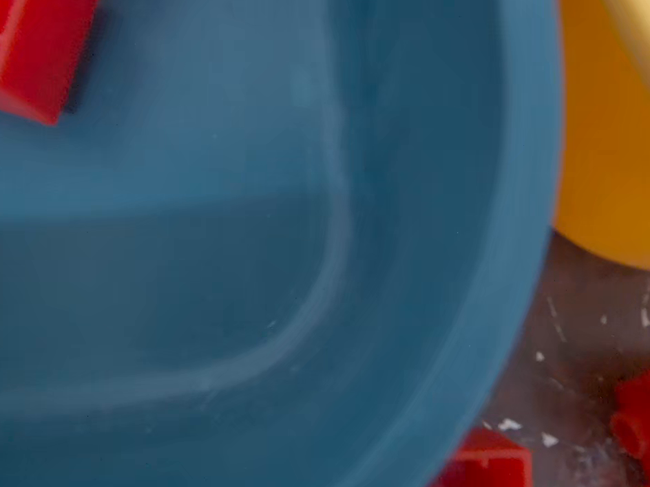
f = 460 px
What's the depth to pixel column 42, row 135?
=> 4.2 inches
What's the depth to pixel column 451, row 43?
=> 2.2 inches
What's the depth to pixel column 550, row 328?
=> 4.2 inches
